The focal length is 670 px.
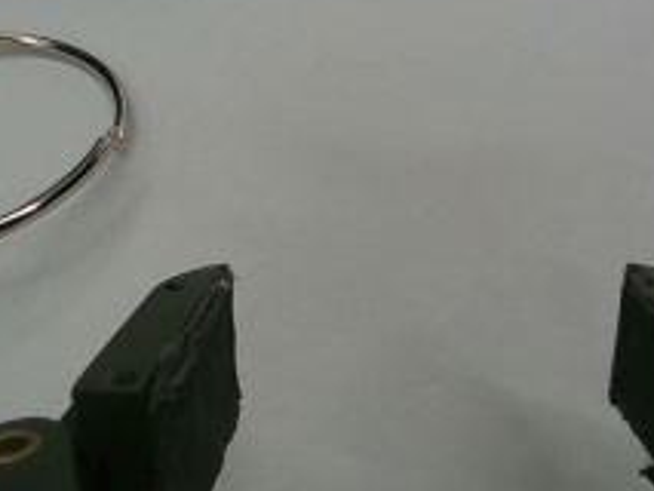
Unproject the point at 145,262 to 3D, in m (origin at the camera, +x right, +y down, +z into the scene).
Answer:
(-0.041, 0.004, 0.155)

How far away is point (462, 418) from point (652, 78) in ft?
0.347

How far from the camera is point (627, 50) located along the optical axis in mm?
176

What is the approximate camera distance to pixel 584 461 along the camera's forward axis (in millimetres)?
119

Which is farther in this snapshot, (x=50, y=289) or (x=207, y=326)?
(x=50, y=289)

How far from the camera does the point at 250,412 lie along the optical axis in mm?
132

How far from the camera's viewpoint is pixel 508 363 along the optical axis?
0.131 meters

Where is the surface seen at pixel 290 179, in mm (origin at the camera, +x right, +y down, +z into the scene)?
(-9, -16, 164)

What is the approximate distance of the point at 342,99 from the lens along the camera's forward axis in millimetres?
176

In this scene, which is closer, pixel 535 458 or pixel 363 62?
pixel 535 458

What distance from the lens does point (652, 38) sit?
17.7 cm

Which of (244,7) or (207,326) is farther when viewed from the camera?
(244,7)

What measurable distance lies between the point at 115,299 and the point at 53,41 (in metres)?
0.089

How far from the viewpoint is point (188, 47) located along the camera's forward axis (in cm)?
19.4

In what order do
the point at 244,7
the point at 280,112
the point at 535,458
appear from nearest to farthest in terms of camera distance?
1. the point at 535,458
2. the point at 280,112
3. the point at 244,7

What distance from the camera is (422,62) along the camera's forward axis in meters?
0.181

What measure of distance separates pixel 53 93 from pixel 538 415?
5.97 inches

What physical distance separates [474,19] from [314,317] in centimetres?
10.2

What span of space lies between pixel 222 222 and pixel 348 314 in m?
0.039

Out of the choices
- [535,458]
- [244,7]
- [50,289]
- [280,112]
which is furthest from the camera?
[244,7]

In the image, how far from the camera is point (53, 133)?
0.593ft

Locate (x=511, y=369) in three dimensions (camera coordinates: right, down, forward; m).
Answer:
(0.037, 0.025, 0.131)

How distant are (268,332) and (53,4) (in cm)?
13.6
